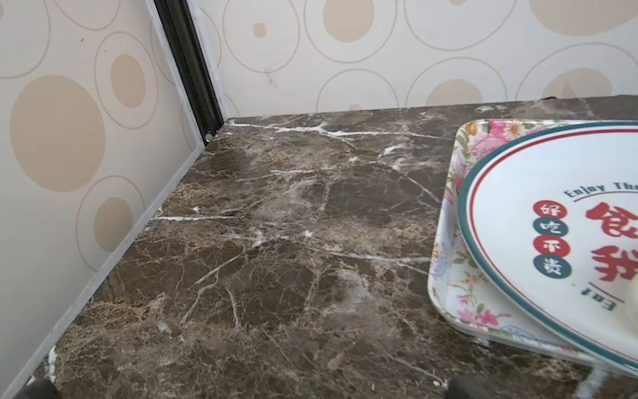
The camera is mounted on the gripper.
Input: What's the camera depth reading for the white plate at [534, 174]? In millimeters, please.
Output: About 314 millimetres.
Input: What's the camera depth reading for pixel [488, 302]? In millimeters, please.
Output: About 243 millimetres.
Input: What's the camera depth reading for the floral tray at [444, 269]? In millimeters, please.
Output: About 262 millimetres.
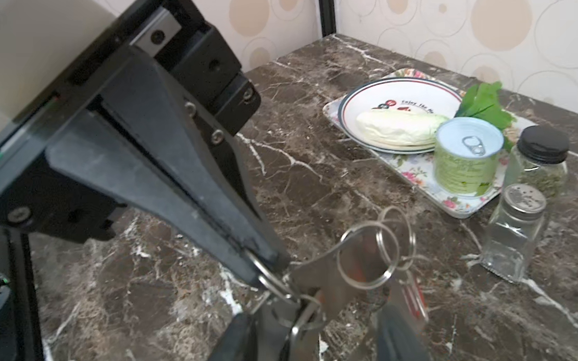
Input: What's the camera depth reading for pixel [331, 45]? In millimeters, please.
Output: About 806 millimetres.
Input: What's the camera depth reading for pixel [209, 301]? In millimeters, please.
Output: About 391 millimetres.
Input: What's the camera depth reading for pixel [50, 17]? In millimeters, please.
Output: About 116 millimetres.
